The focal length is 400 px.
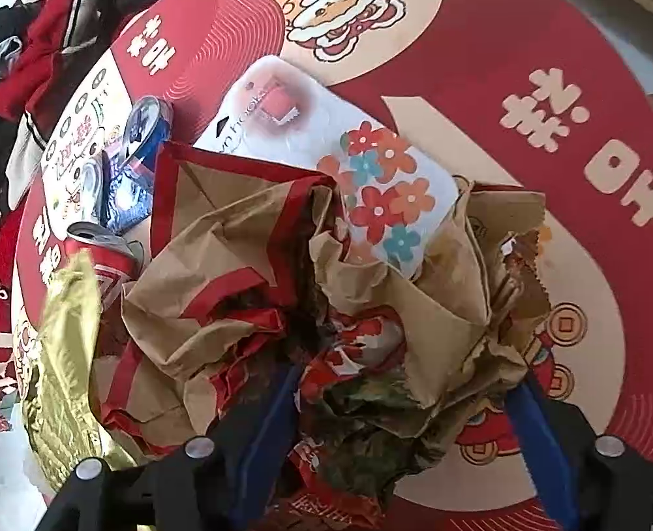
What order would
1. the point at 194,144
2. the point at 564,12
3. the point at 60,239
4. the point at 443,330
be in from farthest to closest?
the point at 60,239 → the point at 194,144 → the point at 564,12 → the point at 443,330

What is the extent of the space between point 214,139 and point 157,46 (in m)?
0.16

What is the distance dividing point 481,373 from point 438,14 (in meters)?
0.20

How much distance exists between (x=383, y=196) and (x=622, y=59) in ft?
0.50

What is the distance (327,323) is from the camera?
0.401ft

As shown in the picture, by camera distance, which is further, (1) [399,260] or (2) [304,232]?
(1) [399,260]

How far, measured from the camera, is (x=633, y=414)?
12.7cm

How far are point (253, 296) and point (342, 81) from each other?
146 millimetres

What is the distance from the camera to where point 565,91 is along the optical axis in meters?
0.16

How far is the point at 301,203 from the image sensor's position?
0.431ft

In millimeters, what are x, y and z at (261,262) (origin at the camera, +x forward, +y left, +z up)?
(126, 21, 1)

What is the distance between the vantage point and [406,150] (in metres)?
0.18

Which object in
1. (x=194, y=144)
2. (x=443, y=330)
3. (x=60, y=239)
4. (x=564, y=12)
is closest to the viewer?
(x=443, y=330)

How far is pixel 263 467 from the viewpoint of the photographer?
0.08 metres

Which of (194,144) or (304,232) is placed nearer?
(304,232)

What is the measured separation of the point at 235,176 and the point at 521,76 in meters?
0.15

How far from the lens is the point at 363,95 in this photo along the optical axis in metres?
0.20

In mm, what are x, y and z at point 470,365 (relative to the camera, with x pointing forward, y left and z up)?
(96, -36, -26)

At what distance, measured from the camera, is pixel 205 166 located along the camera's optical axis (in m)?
0.13

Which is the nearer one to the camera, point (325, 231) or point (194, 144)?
point (325, 231)

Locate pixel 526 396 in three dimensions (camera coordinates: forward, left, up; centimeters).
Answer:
(8.6, -4.8, -3.3)

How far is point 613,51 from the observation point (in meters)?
0.15

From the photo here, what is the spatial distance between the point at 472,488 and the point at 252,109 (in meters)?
0.23
